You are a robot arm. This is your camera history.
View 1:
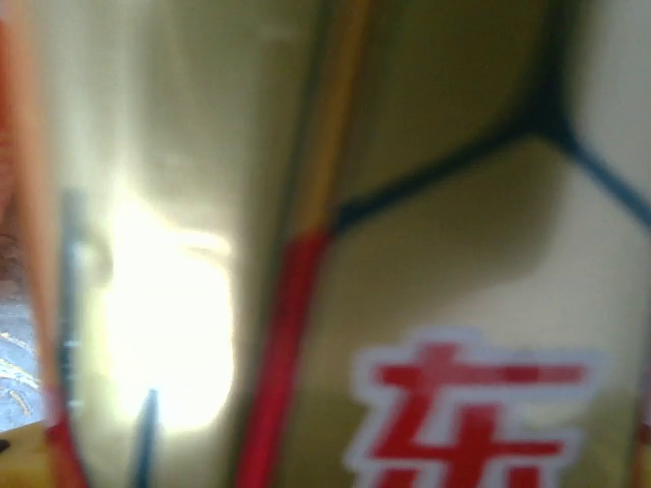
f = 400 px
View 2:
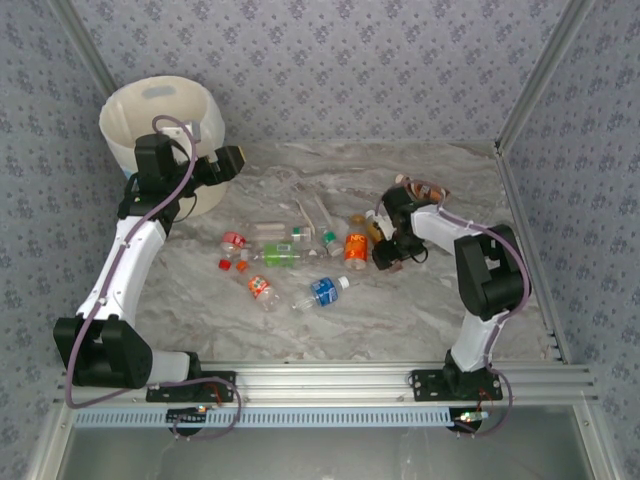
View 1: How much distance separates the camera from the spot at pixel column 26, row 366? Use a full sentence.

From the lens, the spot at pixel column 26, row 366 is about 4.1 inches away.

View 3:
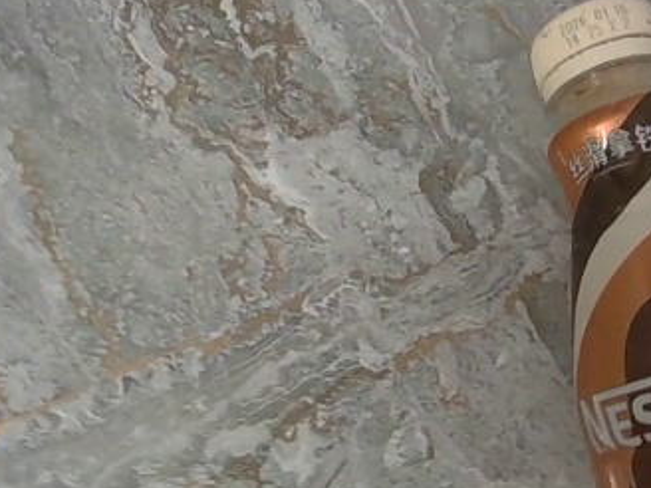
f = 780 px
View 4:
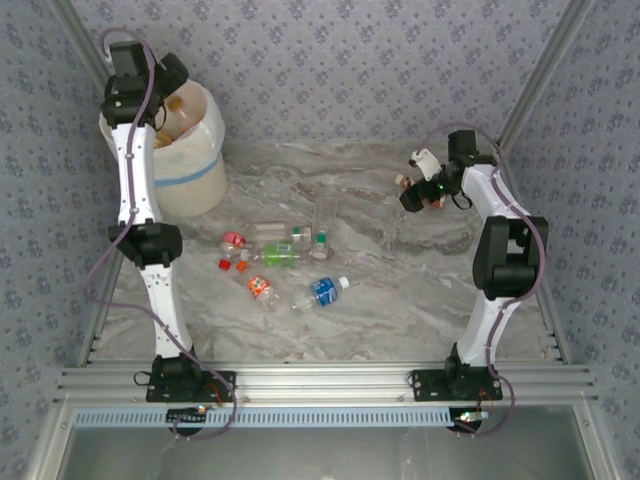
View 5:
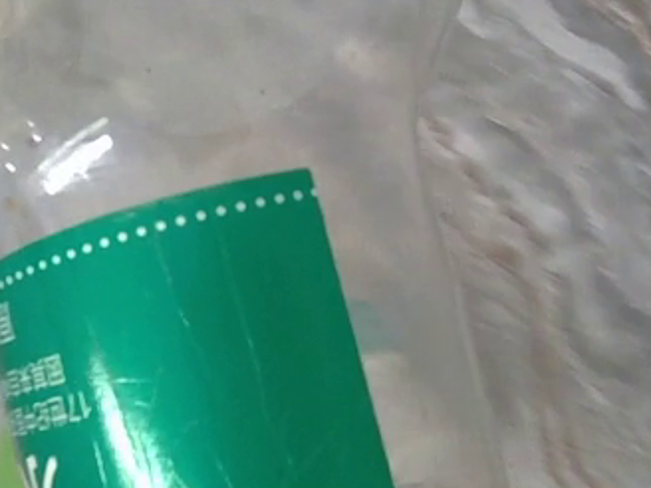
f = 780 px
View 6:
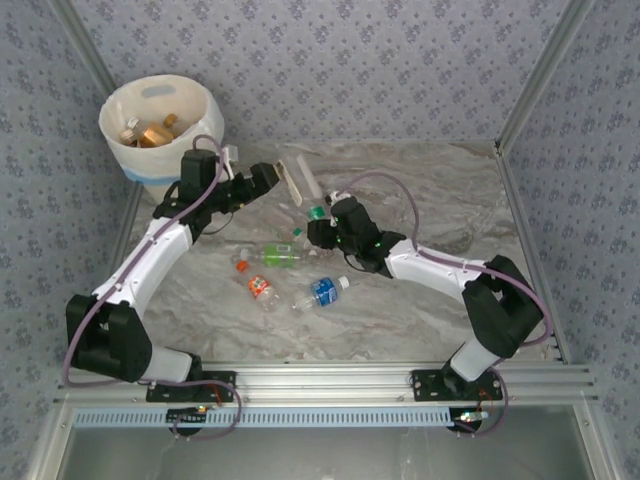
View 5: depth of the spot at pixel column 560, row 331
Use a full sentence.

Looking through the camera, the spot at pixel column 560, row 331 is about 8.9 inches away.

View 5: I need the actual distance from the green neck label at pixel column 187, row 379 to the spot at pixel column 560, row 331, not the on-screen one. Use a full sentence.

As the crow flies, the green neck label at pixel column 187, row 379 to the spot at pixel column 560, row 331 is 7.4 inches.

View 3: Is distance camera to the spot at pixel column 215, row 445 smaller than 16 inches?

Yes.

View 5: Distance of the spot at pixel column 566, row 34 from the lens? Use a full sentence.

The spot at pixel column 566, row 34 is at a depth of 10.5 inches.

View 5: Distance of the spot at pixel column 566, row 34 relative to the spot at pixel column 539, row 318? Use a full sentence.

From the spot at pixel column 539, row 318 to the spot at pixel column 566, row 34 it is 4.1 inches.

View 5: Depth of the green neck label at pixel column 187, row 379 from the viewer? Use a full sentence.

The depth of the green neck label at pixel column 187, row 379 is 2.3 inches.

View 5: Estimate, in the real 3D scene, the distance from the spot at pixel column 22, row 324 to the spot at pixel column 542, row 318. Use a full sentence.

The distance from the spot at pixel column 22, row 324 to the spot at pixel column 542, row 318 is 7.5 inches.

